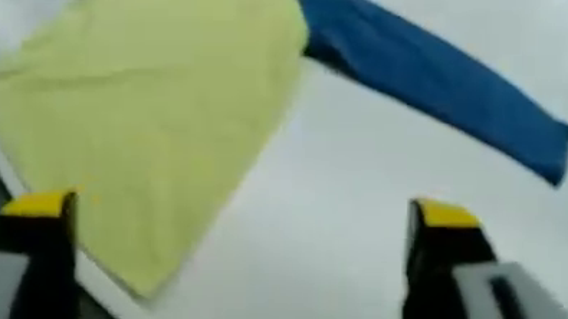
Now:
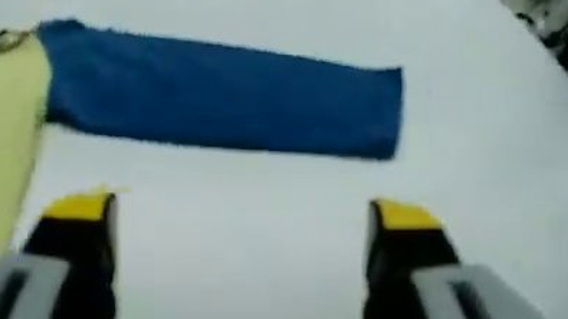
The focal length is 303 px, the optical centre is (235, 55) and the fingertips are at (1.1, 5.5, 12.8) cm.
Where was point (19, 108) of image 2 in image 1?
[268, 31]
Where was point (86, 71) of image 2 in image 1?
[348, 23]
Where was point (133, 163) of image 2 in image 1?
[393, 124]
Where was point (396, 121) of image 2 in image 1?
[562, 162]
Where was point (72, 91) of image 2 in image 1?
[338, 37]
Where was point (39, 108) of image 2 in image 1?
[299, 40]
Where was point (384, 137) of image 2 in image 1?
[555, 170]
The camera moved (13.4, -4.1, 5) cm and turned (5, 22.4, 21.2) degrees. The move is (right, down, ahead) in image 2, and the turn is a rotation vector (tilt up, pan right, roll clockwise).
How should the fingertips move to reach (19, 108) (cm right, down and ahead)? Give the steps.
Match in image 1: (268, 31)
Lens distortion: too large to triangulate
Depth ≈ 25.3 cm
Right of the camera ≈ -22.6 cm
Down from the camera ≈ 5.5 cm
Offset = (right, down, depth) − fingertips = (-22.6, 5.5, 25.3) − (1.1, 5.5, 12.8) = (-23.7, 0.0, 12.5) cm
If I closed now, would that point be between the fingertips? no
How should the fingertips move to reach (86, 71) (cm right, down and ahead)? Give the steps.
Match in image 1: (348, 23)
Lens distortion: too large to triangulate
Depth ≈ 28.6 cm
Right of the camera ≈ -15.4 cm
Down from the camera ≈ 1.6 cm
Offset = (right, down, depth) − fingertips = (-15.4, 1.6, 28.6) − (1.1, 5.5, 12.8) = (-16.5, -3.9, 15.8) cm
If I closed now, would that point be between the fingertips? no
